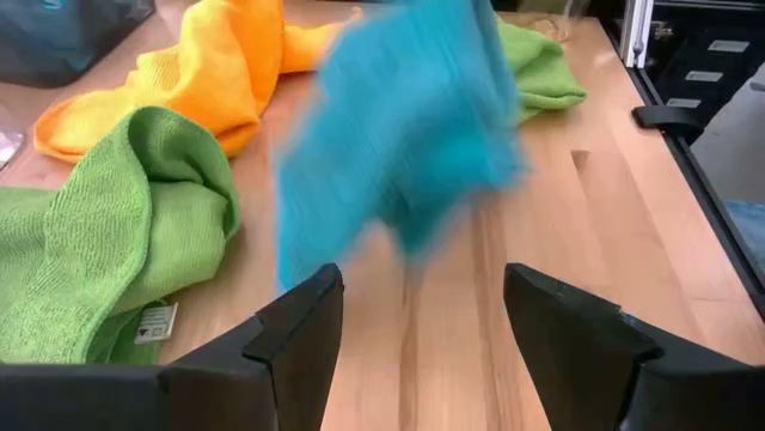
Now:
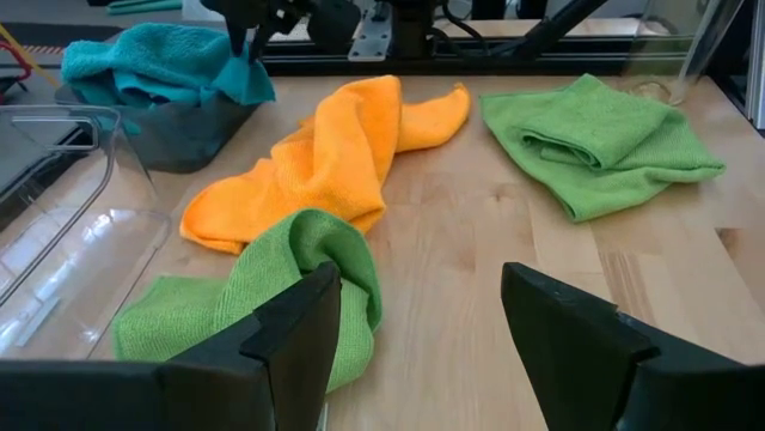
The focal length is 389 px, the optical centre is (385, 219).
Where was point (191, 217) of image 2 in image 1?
[47, 130]
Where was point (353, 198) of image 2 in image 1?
[222, 109]
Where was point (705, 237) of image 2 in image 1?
[562, 158]
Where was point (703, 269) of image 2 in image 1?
[553, 185]
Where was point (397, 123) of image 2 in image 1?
[280, 40]
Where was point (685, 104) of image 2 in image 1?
[570, 42]
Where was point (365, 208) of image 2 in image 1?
[235, 121]
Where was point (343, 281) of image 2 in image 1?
[201, 188]
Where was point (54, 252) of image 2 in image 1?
out of view
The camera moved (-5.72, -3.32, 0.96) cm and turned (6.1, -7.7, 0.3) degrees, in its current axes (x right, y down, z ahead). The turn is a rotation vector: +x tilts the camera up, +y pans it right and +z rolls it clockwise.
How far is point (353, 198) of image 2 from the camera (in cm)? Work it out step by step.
Same point in image 1: (222, 109)
Lens distortion: small
Without the rotation = (222, 109) rotated by (-6.1, 7.7, -0.3) degrees = (283, 157)
Shift in x = 283 - 353 = -70 px
Pixels from centre = 283 - 385 = -102 px
Depth = (focal length · move right - pixels from centre · move ahead) / shift = (389 · (-5.72) - (-102) · 0.96) / (-70) = (-2225.08 - (-97.92)) / (-70) = -2127.16 / (-70) = 30.4 cm
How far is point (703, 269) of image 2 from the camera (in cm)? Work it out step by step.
Same point in image 1: (553, 185)
Lens distortion: small
Without the rotation = (553, 185) rotated by (-6.1, 7.7, -0.3) degrees = (618, 225)
Shift in x = 618 - 703 = -85 px
Pixels from centre = 618 - 385 = 233 px
Depth = (focal length · move right - pixels from centre · move ahead) / shift = (389 · (-5.72) - 233 · 0.96) / (-85) = (-2225.08 - 223.68) / (-85) = -2448.76 / (-85) = 28.8 cm
